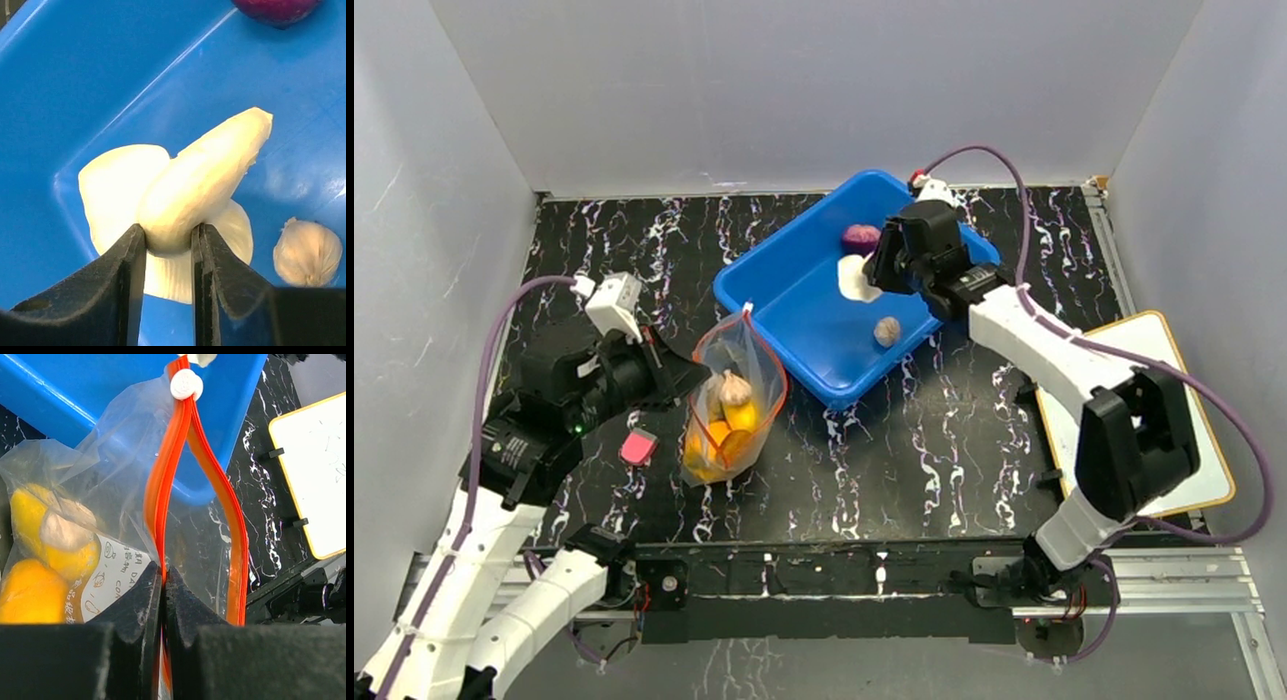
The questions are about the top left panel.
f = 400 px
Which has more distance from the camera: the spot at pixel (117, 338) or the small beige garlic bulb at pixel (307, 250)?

the small beige garlic bulb at pixel (307, 250)

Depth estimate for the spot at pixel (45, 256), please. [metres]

0.332 metres

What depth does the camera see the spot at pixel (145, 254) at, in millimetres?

147 millimetres

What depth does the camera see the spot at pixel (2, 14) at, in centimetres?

44.9 centimetres

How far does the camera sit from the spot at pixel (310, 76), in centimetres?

29.8 centimetres

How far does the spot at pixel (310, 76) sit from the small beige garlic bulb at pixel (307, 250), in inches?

5.3 inches

